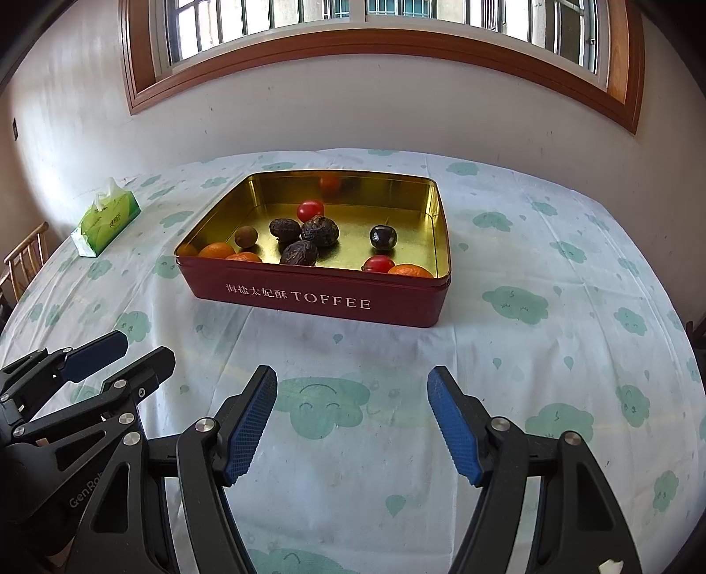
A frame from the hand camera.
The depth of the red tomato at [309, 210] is 289 mm.
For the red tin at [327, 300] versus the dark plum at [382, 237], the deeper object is the dark plum.
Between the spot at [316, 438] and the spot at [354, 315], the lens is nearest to the spot at [316, 438].
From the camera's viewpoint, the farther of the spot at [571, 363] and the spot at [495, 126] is the spot at [495, 126].
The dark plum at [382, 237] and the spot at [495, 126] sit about 510 mm from each other.
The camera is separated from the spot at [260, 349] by 199 mm.
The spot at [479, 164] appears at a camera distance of 444 mm.
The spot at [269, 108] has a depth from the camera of 544 mm.
